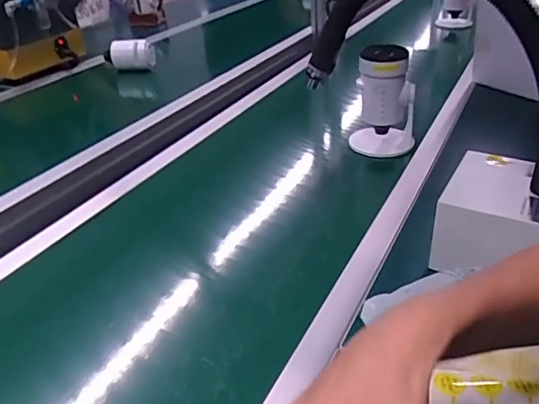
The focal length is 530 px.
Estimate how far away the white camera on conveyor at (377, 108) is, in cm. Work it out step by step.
Opposite edges: (381, 44), (381, 158)
Actual size ≈ 21.0 cm
Size in the image = 158 − 44 = 114 px
Depth = focal length × actual size / size in the image = 530 × 21.0 / 114 = 97.6 cm
